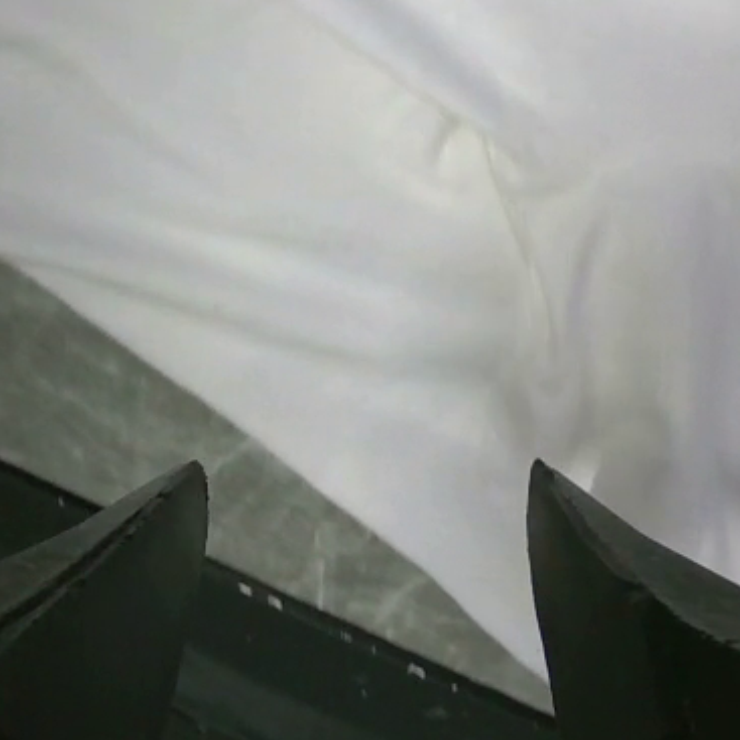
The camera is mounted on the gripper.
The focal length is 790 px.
how far is the layered white cloth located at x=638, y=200 off the gripper centerline, left or right in centimeters? A rough figure will do. 6 cm right.
Quick check: fingertips to the layered white cloth, along the approach axis, how far in centimeters? A rough figure will do. Approx. 8 cm.
